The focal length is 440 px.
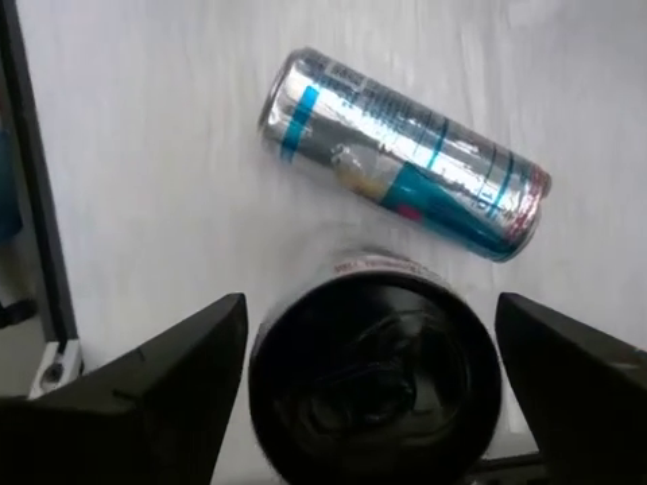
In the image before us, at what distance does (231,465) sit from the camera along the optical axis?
0.249 meters

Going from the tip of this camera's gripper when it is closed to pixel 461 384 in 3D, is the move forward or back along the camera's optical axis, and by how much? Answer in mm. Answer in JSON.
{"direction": "back", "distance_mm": 20}

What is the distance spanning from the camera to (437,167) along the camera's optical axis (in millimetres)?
191

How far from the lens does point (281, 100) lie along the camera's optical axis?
19.4cm

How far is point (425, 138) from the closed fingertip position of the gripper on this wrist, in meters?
0.110

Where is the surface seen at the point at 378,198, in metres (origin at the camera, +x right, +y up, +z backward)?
(0.025, 0.020, -0.204)

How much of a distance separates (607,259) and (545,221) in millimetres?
42

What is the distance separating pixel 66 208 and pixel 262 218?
0.107 m

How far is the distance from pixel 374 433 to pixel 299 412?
0.053ft

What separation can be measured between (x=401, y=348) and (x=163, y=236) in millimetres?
187

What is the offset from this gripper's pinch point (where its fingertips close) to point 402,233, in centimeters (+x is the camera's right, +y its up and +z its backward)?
(3.0, 2.3, -13.2)

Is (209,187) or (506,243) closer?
(506,243)

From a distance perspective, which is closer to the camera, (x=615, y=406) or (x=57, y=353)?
(x=615, y=406)

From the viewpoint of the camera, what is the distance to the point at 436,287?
3.50 inches

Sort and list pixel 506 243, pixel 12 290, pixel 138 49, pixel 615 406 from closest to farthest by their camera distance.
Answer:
1. pixel 615 406
2. pixel 506 243
3. pixel 138 49
4. pixel 12 290

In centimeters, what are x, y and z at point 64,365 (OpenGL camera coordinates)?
(-14.1, -6.7, -23.9)

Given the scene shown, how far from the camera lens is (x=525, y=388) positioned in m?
0.093

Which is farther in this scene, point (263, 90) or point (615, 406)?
point (263, 90)

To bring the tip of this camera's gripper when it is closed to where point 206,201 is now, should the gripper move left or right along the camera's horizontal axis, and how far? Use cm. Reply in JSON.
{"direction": "left", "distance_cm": 7.7}

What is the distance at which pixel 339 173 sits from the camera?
0.662ft

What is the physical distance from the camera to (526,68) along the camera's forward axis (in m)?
0.235

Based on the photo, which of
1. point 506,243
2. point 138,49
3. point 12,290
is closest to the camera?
point 506,243

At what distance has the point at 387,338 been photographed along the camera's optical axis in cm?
8.9

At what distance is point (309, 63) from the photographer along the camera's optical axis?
0.650ft

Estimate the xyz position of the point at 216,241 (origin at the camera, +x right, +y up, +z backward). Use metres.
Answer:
(-0.059, 0.000, -0.242)

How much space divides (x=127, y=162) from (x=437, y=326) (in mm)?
208

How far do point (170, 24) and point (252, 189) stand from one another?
9.8 cm
